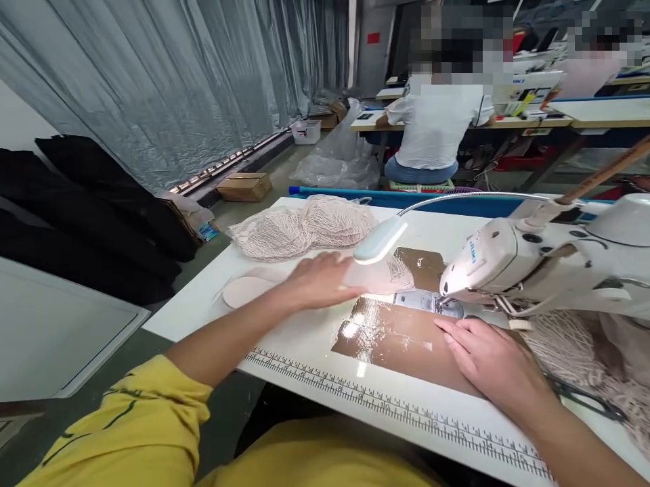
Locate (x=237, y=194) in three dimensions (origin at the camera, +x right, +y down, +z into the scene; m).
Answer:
(-0.805, -0.588, 1.859)

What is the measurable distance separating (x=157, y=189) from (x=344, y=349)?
1.835 metres

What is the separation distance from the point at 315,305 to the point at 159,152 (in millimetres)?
1912

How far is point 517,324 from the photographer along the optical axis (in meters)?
0.224

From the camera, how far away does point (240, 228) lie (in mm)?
456

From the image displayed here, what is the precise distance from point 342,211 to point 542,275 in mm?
329

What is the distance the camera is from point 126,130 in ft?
3.862

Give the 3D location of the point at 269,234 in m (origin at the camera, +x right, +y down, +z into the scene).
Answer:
(-0.118, -0.027, 0.433)

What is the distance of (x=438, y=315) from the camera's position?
0.347 meters

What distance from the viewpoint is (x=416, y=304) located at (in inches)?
14.30

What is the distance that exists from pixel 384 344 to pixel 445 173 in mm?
1191

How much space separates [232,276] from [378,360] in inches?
11.57

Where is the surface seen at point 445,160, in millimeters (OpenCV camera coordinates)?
(560, -521, 1045)

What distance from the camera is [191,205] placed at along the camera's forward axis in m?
1.383

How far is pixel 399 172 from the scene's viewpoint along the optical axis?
3.818 feet

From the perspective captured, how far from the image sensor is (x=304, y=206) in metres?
0.455

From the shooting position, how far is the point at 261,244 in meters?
0.437
